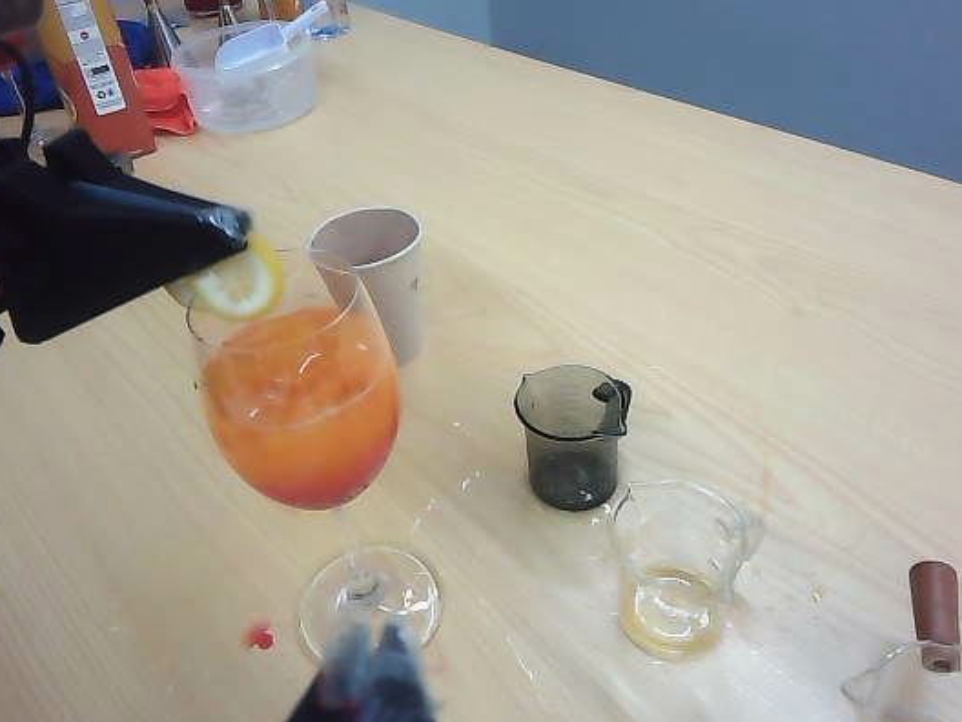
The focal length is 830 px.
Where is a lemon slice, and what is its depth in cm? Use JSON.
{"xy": [237, 288], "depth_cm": 32.0}
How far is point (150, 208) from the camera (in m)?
0.298
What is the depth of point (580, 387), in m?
0.466
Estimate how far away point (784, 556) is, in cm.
42.3
